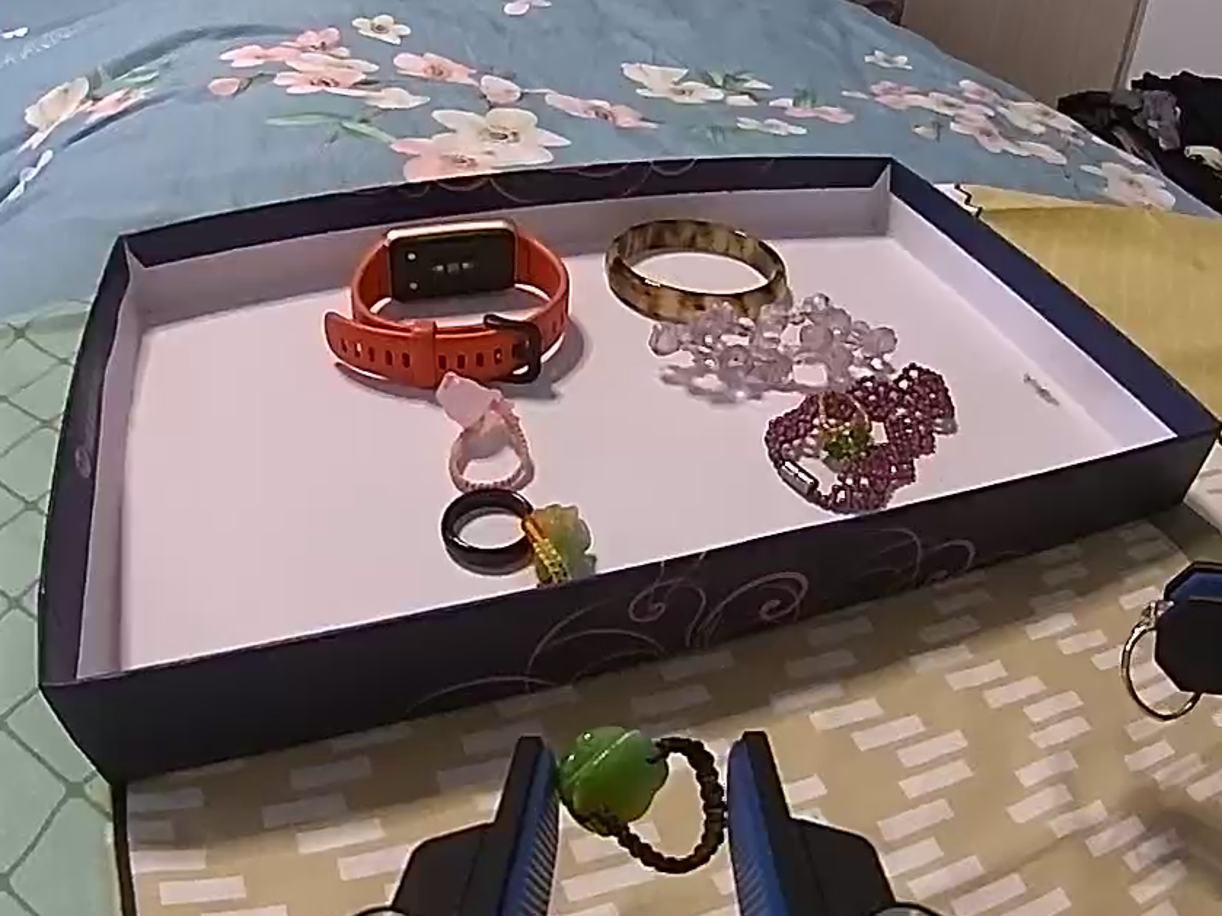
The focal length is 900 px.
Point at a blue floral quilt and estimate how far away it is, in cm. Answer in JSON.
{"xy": [412, 21], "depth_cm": 82.0}
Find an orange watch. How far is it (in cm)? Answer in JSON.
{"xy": [469, 257], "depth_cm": 27.2}
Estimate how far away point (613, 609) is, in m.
0.169
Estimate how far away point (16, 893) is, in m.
0.130
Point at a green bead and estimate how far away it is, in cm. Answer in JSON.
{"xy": [615, 769], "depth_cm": 12.0}
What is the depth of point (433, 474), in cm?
22.3
